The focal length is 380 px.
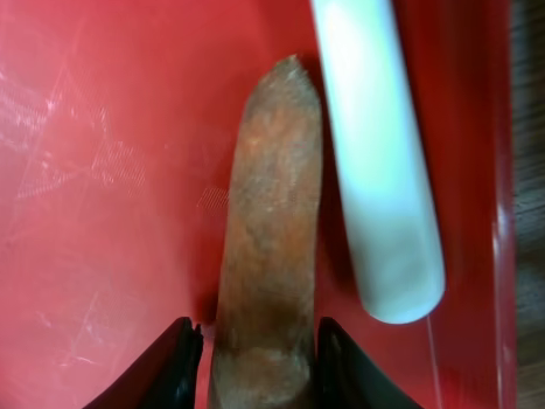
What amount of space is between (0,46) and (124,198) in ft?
0.126

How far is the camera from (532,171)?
0.099 meters

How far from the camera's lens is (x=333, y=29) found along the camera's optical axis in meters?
0.070

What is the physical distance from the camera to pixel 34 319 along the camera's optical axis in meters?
0.098

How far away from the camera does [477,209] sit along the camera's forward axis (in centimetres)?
9.1

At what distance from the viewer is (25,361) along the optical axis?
0.103 meters

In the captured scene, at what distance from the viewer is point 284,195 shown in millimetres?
77

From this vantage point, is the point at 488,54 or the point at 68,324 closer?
the point at 488,54

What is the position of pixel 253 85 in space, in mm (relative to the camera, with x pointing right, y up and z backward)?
(-4, 25, -80)

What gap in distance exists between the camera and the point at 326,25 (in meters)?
0.070

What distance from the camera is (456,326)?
0.351ft

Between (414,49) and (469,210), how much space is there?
0.040 meters

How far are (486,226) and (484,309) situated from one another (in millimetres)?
24

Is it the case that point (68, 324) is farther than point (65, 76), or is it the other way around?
point (68, 324)

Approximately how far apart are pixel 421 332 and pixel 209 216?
0.071m

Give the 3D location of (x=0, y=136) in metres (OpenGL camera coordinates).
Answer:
(-0.058, 0.015, -0.078)
